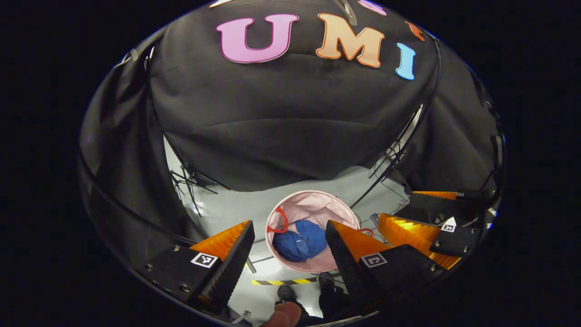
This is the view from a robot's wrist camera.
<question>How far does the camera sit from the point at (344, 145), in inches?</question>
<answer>29.8 in</answer>
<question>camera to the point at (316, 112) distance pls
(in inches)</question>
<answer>23.1 in</answer>
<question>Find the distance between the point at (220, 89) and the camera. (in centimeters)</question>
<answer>42.6 cm</answer>
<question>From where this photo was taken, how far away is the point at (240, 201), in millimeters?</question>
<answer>1136 mm</answer>
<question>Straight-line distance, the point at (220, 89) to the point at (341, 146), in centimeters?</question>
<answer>67.4 cm</answer>
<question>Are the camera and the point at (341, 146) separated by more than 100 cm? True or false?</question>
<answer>False</answer>
